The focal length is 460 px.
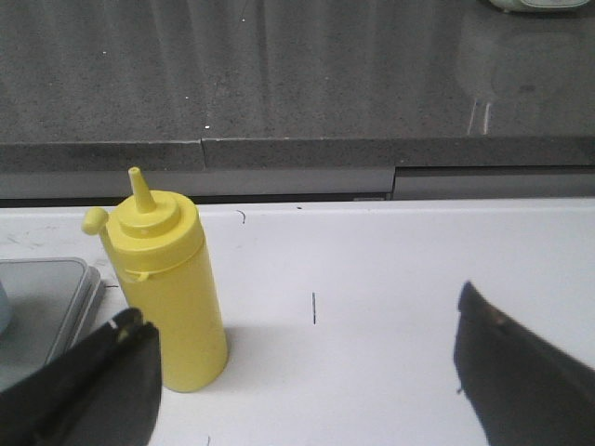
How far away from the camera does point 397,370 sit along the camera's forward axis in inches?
15.35

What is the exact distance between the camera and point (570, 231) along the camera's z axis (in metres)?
0.518

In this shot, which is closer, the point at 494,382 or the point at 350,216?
the point at 494,382

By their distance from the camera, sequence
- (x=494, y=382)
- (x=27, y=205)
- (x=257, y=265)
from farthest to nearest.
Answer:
(x=27, y=205) → (x=257, y=265) → (x=494, y=382)

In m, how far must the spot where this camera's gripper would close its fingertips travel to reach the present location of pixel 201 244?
0.200

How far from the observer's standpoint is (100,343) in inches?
3.64

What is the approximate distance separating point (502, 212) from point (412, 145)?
0.144 metres

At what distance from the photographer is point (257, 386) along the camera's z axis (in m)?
0.380

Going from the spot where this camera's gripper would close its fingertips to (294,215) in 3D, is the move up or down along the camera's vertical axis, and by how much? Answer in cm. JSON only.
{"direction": "up", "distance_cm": 2.9}

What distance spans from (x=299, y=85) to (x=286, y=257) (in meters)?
0.249

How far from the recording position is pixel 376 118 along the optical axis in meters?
0.540

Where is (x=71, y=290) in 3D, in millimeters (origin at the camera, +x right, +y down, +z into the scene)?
(-201, 70, 415)

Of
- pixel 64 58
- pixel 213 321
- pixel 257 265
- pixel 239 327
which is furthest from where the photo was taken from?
pixel 64 58

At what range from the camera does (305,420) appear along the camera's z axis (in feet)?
1.173

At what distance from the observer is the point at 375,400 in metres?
0.369

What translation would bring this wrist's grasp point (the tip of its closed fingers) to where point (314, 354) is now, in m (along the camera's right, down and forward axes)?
(0.015, 0.093, 0.286)

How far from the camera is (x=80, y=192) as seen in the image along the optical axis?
1.858ft

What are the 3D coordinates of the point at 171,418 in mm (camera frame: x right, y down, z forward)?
(-96, 161, 360)

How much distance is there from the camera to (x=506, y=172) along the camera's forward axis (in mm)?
551

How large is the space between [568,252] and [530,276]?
0.063m

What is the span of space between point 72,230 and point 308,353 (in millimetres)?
317

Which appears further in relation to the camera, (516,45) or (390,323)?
(516,45)

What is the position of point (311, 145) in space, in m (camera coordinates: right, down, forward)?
(0.019, -0.075, 0.509)

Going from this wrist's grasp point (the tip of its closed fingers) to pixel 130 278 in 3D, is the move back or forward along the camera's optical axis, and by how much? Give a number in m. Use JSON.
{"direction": "forward", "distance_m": 0.170}

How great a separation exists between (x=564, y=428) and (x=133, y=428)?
3.34 inches

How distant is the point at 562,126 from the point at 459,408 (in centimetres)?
33.5

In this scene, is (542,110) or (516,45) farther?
(516,45)
